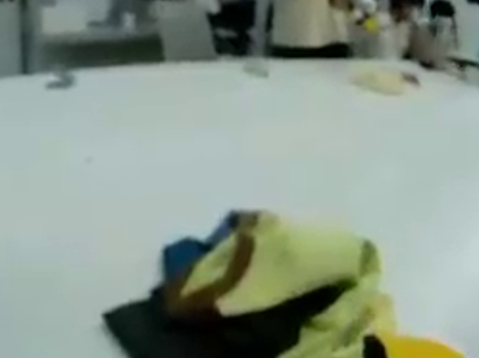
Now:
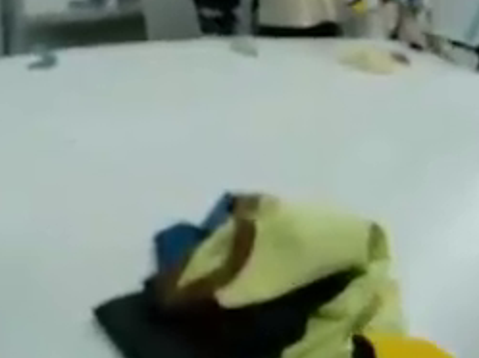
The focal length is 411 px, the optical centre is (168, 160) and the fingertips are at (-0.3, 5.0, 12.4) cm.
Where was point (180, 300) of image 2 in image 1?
[183, 308]
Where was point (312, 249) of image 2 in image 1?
[306, 263]
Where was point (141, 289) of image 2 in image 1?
[148, 297]
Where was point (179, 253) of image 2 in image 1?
[183, 265]
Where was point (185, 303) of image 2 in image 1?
[188, 311]
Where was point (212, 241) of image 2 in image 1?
[214, 254]
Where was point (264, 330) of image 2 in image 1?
[261, 336]
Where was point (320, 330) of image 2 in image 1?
[310, 339]
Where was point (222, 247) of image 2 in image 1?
[223, 259]
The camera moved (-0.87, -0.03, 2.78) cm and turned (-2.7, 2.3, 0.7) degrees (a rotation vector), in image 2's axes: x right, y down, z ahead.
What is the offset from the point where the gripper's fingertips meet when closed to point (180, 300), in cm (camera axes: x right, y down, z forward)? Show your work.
In image 1: (183, 308)
Lens distortion: too large to triangulate
Depth ≈ 31.1 cm
Right of the camera ≈ 1.0 cm
Down from the camera ≈ 11.0 cm
From the fingertips = (right, down, depth) - fingertips = (1.0, 11.0, 31.1) - (-0.3, 5.0, 12.4) = (1.3, 6.0, 18.7) cm
Would the fingertips close on that exact spot? no
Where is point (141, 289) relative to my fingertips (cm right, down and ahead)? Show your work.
In image 1: (148, 297)
Lens distortion: too large to triangulate
Depth ≈ 35.1 cm
Right of the camera ≈ -2.4 cm
Down from the camera ≈ 11.5 cm
From the fingertips = (right, down, depth) - fingertips = (-2.4, 11.5, 35.1) - (-0.3, 5.0, 12.4) = (-2.1, 6.5, 22.7) cm
Would the fingertips close on that exact spot? no
